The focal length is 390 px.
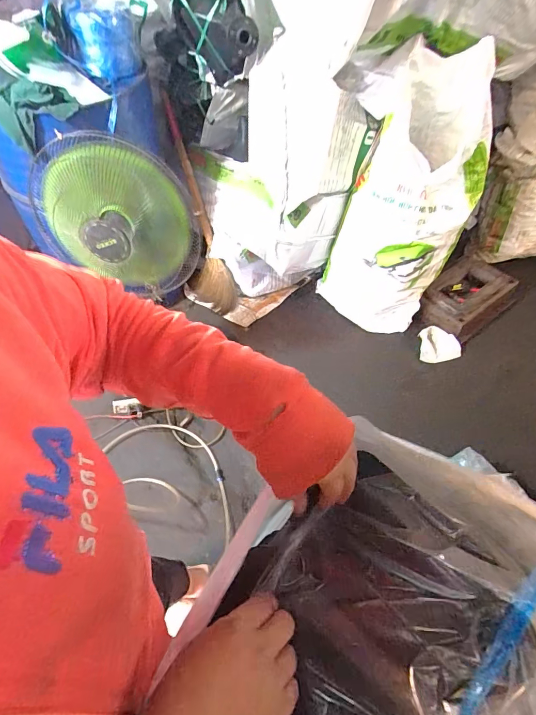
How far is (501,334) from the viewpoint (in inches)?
63.18

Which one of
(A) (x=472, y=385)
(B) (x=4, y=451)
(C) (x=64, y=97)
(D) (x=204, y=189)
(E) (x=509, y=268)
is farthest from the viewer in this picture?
(E) (x=509, y=268)

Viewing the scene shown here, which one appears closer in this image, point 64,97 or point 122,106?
point 64,97

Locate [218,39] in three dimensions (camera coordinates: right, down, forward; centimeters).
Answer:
(-16.5, -105.1, 127.7)

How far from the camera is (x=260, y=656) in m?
0.25

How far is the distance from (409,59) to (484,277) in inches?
43.55

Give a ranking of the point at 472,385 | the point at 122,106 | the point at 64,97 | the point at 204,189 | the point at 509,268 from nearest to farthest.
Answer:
the point at 64,97 < the point at 122,106 < the point at 472,385 < the point at 204,189 < the point at 509,268

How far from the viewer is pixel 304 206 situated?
1.37 metres

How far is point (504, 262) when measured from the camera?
2049mm

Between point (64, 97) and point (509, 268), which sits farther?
point (509, 268)

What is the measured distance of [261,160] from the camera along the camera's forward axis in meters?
1.50

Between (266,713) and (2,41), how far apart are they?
1630 mm

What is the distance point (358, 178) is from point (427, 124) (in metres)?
0.29

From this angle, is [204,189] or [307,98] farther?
[204,189]

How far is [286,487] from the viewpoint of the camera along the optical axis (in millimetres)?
316

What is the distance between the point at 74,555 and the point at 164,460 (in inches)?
48.05

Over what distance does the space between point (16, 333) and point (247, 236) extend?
5.038ft

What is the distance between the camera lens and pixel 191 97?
4.920ft

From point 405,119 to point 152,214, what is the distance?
33.24 inches

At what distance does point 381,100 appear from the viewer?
126.5 centimetres

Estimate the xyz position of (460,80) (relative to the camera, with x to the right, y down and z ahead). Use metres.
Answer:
(0.631, -0.908, 1.268)

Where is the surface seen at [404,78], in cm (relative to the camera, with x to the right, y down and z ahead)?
(42.0, -85.6, 118.6)

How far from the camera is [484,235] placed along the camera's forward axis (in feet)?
6.54
